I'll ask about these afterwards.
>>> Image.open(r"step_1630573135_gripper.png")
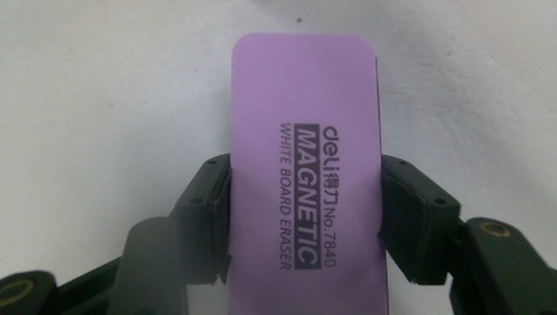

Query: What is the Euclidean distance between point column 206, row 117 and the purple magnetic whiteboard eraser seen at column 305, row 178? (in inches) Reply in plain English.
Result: Approximately 2.6 inches.
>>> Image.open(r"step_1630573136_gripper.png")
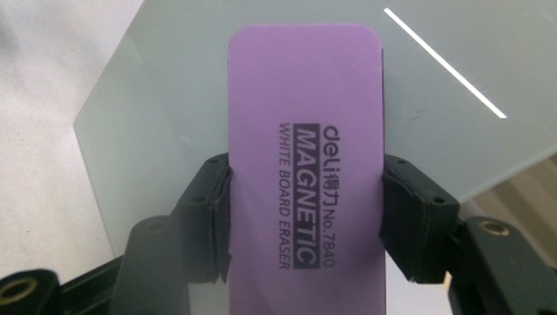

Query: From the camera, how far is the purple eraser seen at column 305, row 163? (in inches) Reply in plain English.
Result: Its depth is about 3.4 inches.
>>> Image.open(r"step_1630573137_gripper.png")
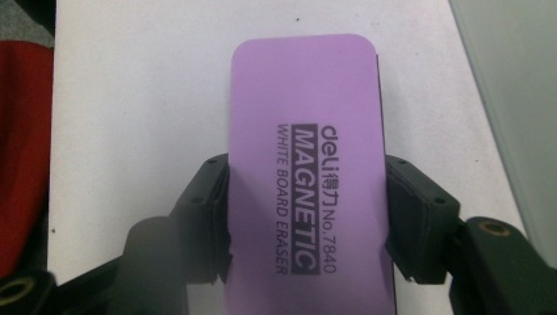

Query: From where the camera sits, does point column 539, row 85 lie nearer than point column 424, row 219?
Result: No.
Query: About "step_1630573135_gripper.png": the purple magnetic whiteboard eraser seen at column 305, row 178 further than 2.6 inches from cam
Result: Yes.
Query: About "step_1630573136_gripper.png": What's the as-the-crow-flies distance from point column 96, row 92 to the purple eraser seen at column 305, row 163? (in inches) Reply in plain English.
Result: 8.9 inches
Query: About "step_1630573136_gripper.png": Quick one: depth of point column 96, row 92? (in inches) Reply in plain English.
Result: Its depth is about 9.4 inches.
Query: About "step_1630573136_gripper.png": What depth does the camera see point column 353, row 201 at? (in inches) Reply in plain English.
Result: I'd say 3.4 inches.
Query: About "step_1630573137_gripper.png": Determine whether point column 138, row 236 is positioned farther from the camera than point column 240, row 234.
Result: No.
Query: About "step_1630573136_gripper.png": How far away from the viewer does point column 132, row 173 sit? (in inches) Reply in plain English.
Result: The depth is 8.1 inches.
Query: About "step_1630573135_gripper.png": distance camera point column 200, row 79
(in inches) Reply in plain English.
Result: Roughly 5.3 inches.
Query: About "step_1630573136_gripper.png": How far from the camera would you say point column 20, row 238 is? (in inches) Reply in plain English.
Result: Its depth is about 7.9 inches.
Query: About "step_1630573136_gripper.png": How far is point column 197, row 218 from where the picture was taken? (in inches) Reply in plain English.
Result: Depth: 2.8 inches.
